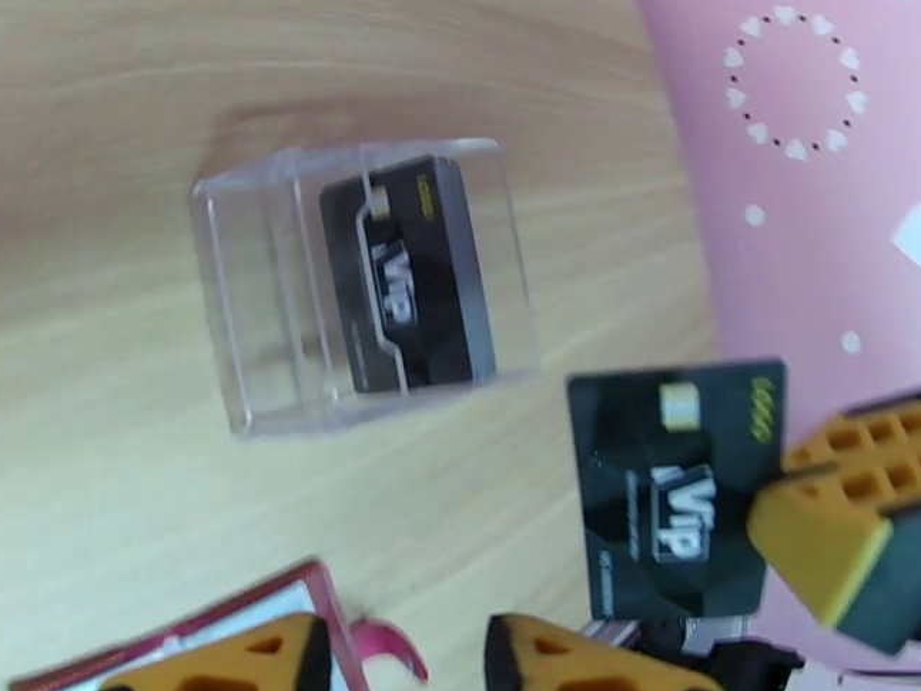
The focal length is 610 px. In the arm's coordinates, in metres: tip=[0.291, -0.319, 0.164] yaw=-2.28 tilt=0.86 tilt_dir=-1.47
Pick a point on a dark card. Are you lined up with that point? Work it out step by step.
Dark card: at (675, 490)
Going straight down, the gripper lands at: (143, 501)
Gap right in the image ≈ 0.078 m
Gap up in the image ≈ 0.017 m
Image right, in the arm's axes = (cos(yaw), sin(yaw)) = (cos(-2.28), sin(-2.28)) = (-0.651, -0.759)
Image up, in the arm's axes = (-sin(yaw), cos(yaw)) = (0.759, -0.651)
Move = gap right × image right + gap up × image up = 0.078 × (-0.651, -0.759) + 0.017 × (0.759, -0.651) = (-0.038, -0.070) m
New position = tip + move = (0.291, -0.319) + (-0.038, -0.070) = (0.253, -0.389) m
Distance to move = √((-0.038)² + (-0.070)²) = 0.080 m
Lined up (within 0.02 m)? 0.080 ≥ 0.02, so no
